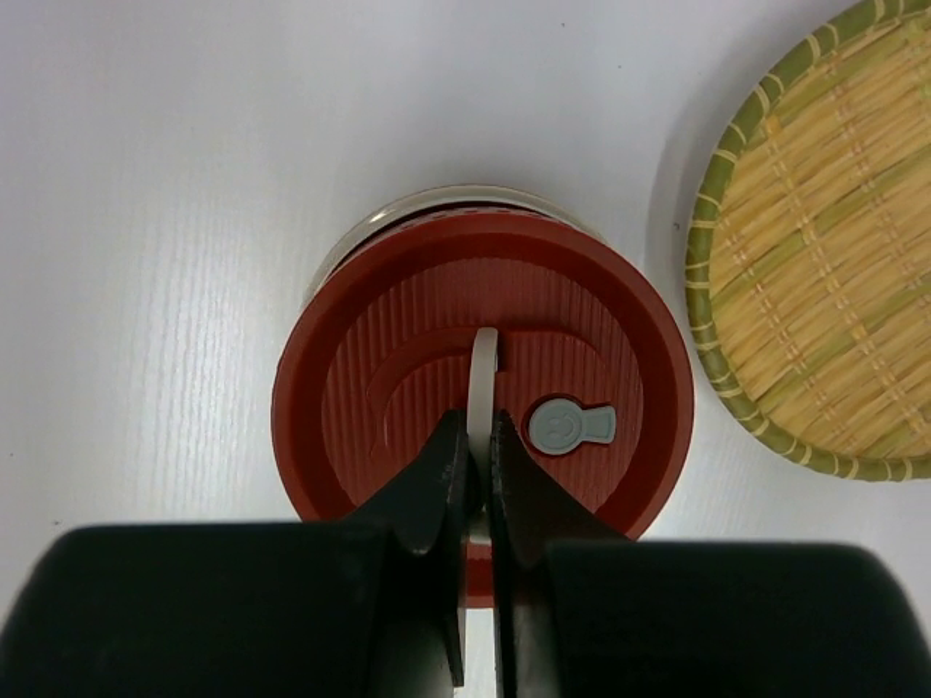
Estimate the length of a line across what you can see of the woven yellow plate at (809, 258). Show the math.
True size ≈ 15.2 cm
Edge pixels: (808, 37), (808, 466)
Size in the image = 466 - 37 = 429 px
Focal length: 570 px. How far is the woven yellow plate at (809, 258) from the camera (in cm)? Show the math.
Depth = focal length × true size / size in the image = 570 × 15.2 / 429 = 20.2 cm
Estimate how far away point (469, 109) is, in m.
0.204
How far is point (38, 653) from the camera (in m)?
0.030
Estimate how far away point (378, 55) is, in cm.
19.9
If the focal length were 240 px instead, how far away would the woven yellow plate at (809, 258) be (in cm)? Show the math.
Depth = focal length × true size / size in the image = 240 × 15.2 / 429 = 8.5 cm
